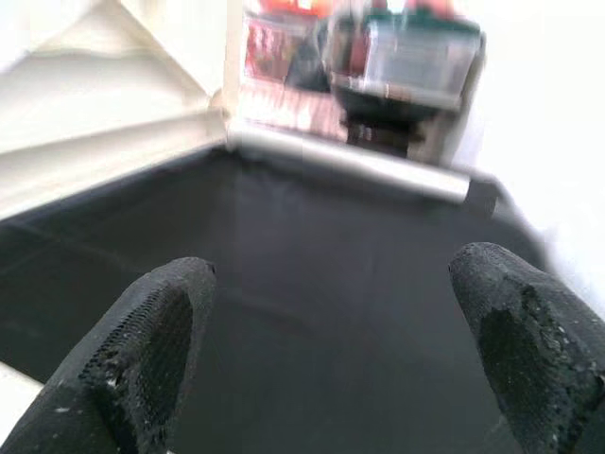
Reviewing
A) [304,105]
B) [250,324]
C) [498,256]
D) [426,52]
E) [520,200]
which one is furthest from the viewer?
[304,105]

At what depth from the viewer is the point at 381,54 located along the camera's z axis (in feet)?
3.10

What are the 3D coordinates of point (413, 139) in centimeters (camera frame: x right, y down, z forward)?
(31.2, -23.7, 107.0)

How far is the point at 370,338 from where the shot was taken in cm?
29.1

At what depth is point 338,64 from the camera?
46.95 inches

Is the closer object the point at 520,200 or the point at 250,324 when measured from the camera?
the point at 250,324

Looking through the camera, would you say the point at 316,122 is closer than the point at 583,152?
No

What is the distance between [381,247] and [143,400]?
0.38 metres

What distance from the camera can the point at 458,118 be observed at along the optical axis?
3.044ft

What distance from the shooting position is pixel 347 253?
0.40m

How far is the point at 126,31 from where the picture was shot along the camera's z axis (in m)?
0.35

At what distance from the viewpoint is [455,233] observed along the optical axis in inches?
19.50

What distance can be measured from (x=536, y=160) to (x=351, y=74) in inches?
30.38

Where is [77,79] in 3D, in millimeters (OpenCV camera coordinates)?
(-191, -122, 322)

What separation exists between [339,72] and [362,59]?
0.258 ft

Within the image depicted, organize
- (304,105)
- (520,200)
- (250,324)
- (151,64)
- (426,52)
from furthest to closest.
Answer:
1. (304,105)
2. (426,52)
3. (520,200)
4. (151,64)
5. (250,324)

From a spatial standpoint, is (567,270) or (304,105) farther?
(304,105)

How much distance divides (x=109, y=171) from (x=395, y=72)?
2.481 ft

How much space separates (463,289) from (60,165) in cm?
39.1

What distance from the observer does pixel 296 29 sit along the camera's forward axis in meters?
1.19

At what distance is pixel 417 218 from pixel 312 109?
0.80m

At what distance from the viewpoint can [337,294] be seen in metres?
0.34

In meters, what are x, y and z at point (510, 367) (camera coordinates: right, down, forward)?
(0.040, 0.028, 0.074)
